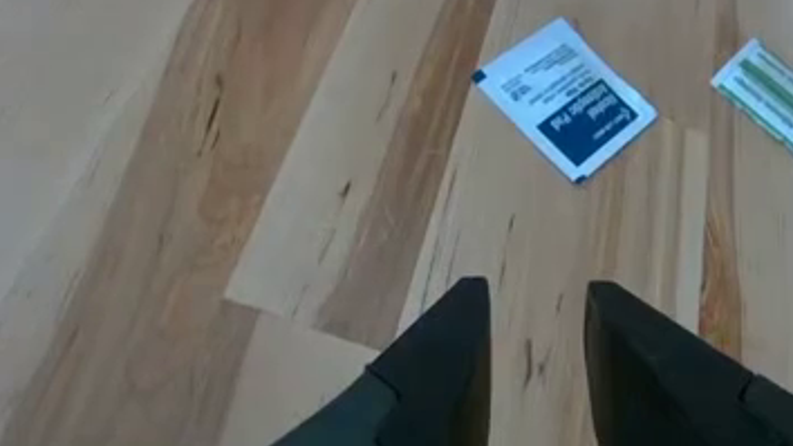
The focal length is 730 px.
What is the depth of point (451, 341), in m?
0.082
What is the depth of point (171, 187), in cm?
18.8
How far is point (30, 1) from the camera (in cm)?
20.0
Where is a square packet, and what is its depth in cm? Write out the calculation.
Position in the image: (567, 99)
Endpoints: (515, 45), (617, 151)
Span in the image = √((617 − 515)² + (151 − 45)²) = 147 px
True span ≈ 5.1 cm
Depth = focal length × true span ÷ span in the image = 730 × 5.1 ÷ 147 = 25.3 cm
